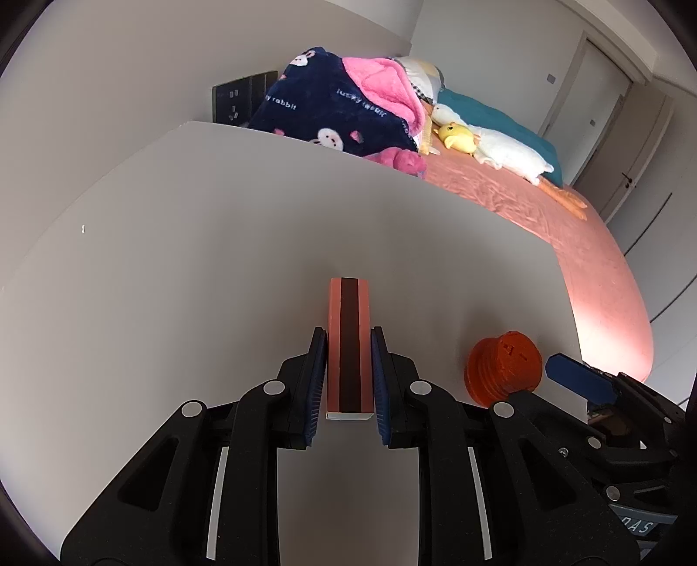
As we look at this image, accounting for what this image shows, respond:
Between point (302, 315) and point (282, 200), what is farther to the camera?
point (282, 200)

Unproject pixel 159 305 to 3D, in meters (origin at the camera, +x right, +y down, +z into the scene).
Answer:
(-0.105, 0.015, 0.121)

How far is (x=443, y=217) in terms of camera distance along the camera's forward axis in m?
0.225

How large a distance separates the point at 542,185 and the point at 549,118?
1641 millimetres

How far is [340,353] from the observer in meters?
0.107

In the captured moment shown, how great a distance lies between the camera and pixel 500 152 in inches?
44.65

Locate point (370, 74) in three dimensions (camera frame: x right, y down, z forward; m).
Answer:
(0.033, -0.327, 0.341)

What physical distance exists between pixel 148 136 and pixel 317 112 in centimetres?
24.2

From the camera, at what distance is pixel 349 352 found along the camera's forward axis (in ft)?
0.353

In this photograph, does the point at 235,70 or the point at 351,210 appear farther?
the point at 235,70

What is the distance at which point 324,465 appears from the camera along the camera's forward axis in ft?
0.314

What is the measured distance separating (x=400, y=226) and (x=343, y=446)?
0.157 meters

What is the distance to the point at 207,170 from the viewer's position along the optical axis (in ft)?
0.662

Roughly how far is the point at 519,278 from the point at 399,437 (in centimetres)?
19.4

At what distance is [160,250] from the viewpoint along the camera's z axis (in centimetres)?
14.3

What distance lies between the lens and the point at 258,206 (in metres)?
0.184

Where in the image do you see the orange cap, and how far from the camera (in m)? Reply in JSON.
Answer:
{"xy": [503, 368], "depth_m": 0.107}
